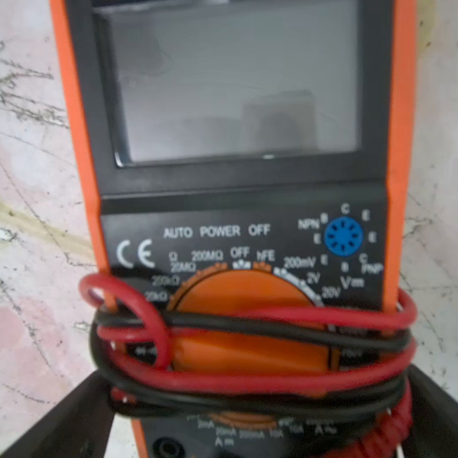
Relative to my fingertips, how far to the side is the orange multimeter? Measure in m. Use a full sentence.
The off-center distance of the orange multimeter from the gripper centerline is 0.006 meters to the left.
